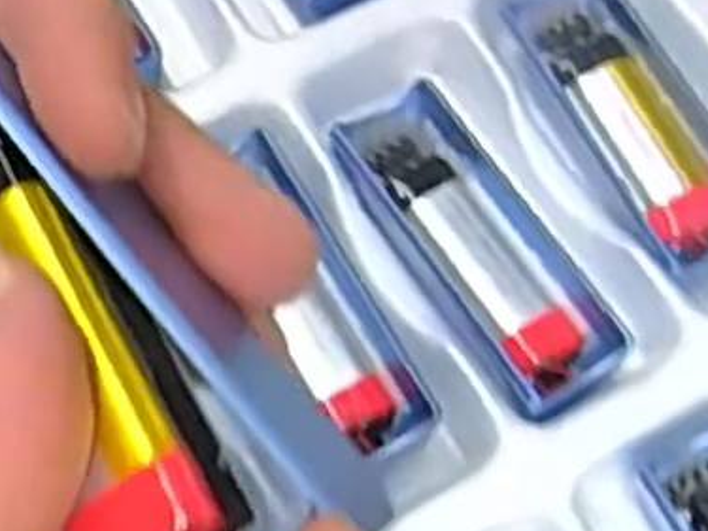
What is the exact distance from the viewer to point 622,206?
309 millimetres

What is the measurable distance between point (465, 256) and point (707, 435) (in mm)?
66

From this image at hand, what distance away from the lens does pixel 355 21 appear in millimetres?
326

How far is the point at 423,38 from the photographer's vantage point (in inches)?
12.81

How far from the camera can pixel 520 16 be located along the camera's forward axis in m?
0.326

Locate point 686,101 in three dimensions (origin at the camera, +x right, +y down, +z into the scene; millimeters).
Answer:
(79, -39, 314)

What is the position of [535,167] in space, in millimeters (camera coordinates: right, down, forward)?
(43, -23, 318)

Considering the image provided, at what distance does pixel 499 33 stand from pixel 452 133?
39 mm

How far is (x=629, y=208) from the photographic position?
308 millimetres

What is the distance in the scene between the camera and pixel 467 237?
0.302m

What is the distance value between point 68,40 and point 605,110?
0.580 ft

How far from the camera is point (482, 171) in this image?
0.305 metres

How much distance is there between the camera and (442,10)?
0.329 meters

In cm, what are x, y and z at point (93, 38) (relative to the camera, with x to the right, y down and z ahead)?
(-3.4, -2.9, 17.3)

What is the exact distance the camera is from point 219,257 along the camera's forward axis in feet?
0.552
